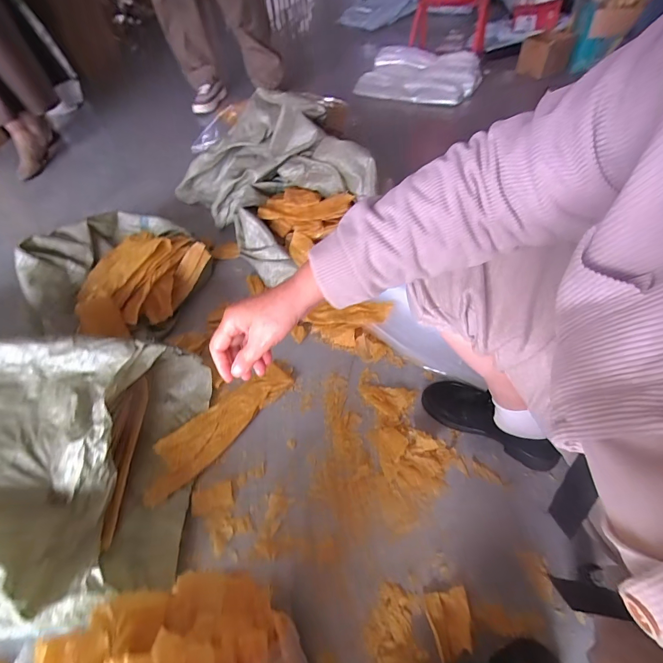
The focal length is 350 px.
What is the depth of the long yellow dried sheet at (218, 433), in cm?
73.3
